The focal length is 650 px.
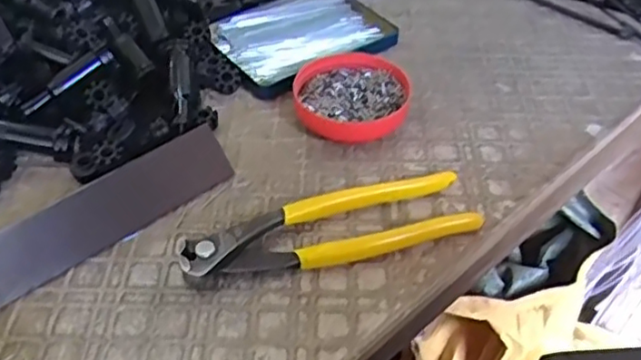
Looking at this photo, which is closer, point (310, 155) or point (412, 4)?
point (310, 155)

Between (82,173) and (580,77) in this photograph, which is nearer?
(82,173)

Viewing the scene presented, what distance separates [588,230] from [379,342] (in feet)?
1.434

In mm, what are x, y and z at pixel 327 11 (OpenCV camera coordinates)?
(6, -144, 558)

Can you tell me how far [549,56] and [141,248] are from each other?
1.126 feet

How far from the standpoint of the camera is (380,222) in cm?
37.8

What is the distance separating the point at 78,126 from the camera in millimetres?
431

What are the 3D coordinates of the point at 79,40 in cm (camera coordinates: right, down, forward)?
(-16.6, -9.6, 45.0)

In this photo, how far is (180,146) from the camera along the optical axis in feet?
1.302

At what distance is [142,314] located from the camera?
13.16 inches

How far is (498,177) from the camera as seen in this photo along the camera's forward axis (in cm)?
40.8

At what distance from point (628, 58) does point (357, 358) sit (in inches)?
14.03

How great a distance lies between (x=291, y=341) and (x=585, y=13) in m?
0.410

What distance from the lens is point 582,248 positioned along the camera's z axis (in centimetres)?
68.2

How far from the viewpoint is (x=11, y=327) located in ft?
1.079

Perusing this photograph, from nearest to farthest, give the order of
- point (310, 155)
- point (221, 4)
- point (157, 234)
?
point (157, 234) → point (310, 155) → point (221, 4)

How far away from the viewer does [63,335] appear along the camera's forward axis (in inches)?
12.79

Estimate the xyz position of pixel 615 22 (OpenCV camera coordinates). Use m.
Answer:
(0.251, -0.134, 0.553)

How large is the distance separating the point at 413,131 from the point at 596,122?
12.9 cm

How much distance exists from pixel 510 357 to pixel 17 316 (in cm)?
57.8

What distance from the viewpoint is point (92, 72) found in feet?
1.399

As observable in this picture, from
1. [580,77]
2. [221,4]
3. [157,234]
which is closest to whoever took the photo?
[157,234]

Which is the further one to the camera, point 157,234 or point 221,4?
point 221,4
